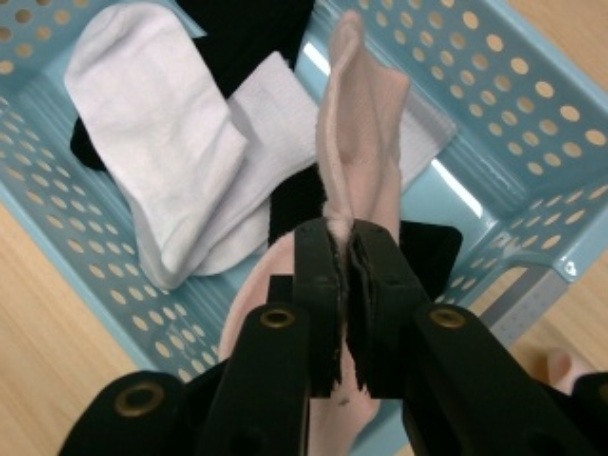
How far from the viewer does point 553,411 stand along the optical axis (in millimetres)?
51

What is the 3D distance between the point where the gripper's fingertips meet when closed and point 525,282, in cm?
9.7

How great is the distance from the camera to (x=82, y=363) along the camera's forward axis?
24.4 centimetres

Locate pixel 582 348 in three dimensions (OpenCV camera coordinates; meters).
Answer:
(0.159, 0.069, 0.235)

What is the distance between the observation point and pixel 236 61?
0.801 ft

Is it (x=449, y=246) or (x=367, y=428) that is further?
(x=449, y=246)

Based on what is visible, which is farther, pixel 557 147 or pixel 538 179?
pixel 538 179

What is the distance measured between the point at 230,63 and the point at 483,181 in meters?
0.165

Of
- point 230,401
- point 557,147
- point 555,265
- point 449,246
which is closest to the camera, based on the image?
point 230,401

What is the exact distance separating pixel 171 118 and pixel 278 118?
6.3cm

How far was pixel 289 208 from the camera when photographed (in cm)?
22.5

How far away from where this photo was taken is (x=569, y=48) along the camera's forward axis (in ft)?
0.831

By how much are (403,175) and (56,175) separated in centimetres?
19.4

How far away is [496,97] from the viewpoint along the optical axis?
208 mm

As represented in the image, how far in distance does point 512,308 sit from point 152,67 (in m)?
0.235

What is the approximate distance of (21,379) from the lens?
0.245 metres

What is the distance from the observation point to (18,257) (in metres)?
0.253

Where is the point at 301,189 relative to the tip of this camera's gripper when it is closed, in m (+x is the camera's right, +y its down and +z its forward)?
(-0.010, -0.028, 0.112)

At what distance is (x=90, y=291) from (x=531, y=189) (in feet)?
0.760

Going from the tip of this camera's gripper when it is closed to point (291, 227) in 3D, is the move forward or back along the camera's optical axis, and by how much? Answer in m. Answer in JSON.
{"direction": "forward", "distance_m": 0.112}

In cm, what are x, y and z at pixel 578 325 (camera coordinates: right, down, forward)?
(15.7, 5.6, 23.6)

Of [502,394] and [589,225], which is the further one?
[589,225]

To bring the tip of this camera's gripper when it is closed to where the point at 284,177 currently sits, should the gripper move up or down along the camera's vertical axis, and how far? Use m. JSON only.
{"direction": "up", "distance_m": 0.033}

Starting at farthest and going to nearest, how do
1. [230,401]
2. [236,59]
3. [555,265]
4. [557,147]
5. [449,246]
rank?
[236,59]
[449,246]
[557,147]
[555,265]
[230,401]

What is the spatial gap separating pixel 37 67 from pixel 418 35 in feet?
0.760

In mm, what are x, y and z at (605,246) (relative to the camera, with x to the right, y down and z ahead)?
(116, 7, 159)

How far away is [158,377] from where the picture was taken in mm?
60
